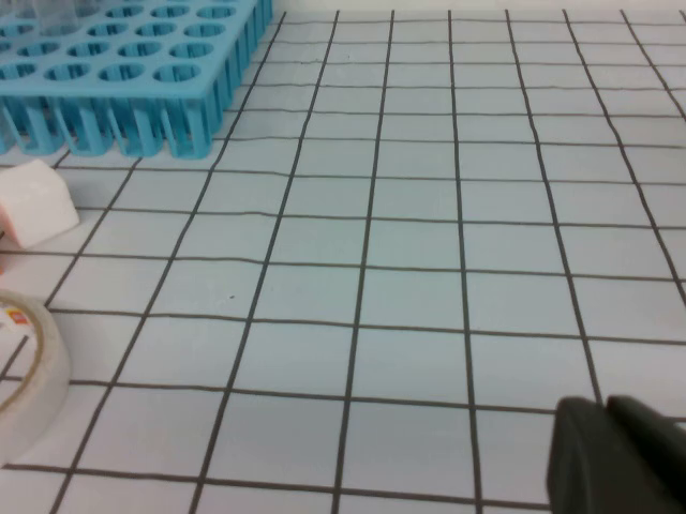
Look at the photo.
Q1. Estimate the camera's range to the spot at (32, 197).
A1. 33.6 cm

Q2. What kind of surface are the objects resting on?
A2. A white tiled surface with dark grout lines

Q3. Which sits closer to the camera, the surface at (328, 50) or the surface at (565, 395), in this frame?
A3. the surface at (565, 395)

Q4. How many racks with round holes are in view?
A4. There is one rack with round holes.

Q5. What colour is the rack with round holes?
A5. The rack is blue.

